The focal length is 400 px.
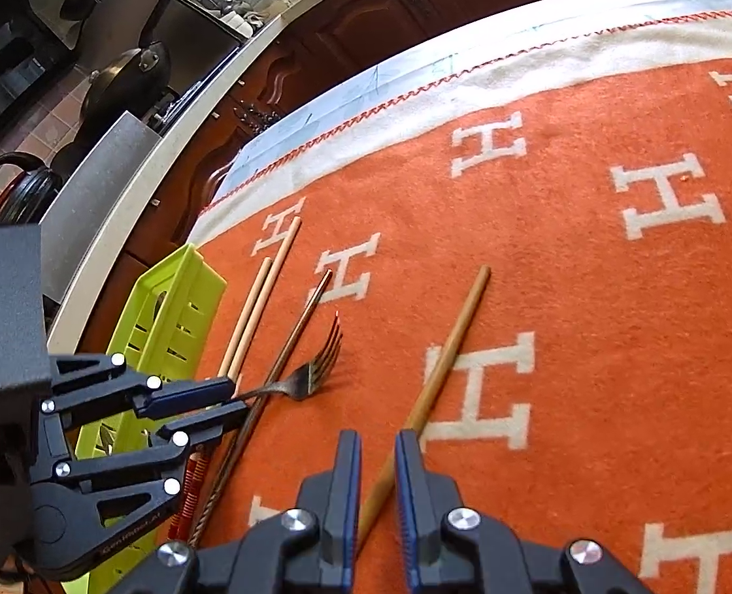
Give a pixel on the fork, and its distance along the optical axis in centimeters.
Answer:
(310, 380), 19.3 centimeters

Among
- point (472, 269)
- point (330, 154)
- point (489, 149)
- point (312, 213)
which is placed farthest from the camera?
point (330, 154)

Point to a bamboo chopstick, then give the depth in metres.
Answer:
[447,344], 0.155 metres

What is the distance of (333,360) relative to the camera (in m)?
0.192

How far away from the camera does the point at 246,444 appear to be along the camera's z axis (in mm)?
201

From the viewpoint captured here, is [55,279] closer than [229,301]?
No

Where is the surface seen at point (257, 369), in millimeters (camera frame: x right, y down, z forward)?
(-65, 42, 229)

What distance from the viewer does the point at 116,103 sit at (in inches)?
26.72

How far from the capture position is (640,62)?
17.4 centimetres

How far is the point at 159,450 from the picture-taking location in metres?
0.155

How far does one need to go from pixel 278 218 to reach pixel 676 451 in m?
0.306

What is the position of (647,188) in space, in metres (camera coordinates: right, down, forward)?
(0.120, -0.050, 0.137)

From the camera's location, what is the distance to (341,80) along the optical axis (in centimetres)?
104.8

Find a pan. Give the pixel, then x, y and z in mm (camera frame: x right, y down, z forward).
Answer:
(125, 76), at (-512, -488, 648)

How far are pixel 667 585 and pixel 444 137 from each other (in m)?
0.257

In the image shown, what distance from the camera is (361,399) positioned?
0.563 ft

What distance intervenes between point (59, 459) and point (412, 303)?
0.177m

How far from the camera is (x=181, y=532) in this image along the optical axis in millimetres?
189

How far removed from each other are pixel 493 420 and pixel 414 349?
0.163ft

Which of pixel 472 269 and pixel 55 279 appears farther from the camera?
pixel 55 279
